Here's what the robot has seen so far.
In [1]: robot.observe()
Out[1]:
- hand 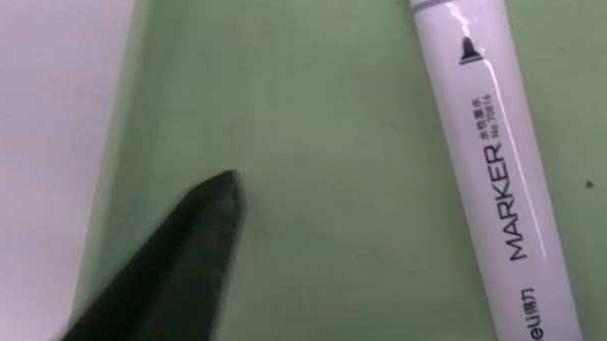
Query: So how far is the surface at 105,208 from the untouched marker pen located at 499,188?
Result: Straight-line distance, the surface at 105,208 to the untouched marker pen located at 499,188: 81 millimetres.
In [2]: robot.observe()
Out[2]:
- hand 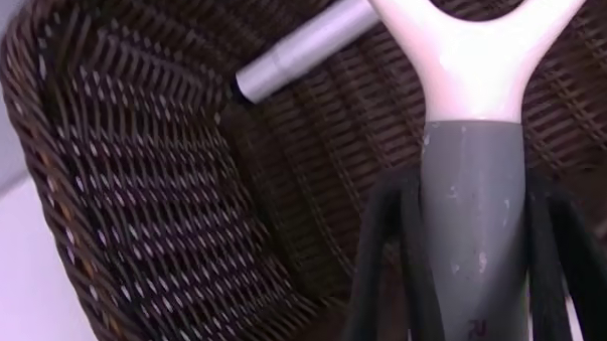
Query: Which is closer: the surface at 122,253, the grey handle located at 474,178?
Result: Comparing the surface at 122,253 and the grey handle located at 474,178, the smaller distance from the camera belongs to the grey handle located at 474,178.
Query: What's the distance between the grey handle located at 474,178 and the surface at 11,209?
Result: The segment joining the grey handle located at 474,178 and the surface at 11,209 has a length of 382 millimetres.
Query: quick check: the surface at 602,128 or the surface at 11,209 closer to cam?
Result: Between the surface at 602,128 and the surface at 11,209, the one more in the foreground is the surface at 602,128.
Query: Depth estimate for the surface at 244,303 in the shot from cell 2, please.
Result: The camera sees the surface at 244,303 in the shot from cell 2 at a depth of 287 millimetres.
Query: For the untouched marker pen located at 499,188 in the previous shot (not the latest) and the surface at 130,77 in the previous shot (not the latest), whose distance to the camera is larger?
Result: Of the pair the untouched marker pen located at 499,188 in the previous shot (not the latest) and the surface at 130,77 in the previous shot (not the latest), the one farther out is the surface at 130,77 in the previous shot (not the latest).
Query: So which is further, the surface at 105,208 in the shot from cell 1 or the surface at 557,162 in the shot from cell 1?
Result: Between the surface at 557,162 in the shot from cell 1 and the surface at 105,208 in the shot from cell 1, the one that lies farther from the camera is the surface at 105,208 in the shot from cell 1.
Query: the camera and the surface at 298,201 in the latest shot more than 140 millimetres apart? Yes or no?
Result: yes
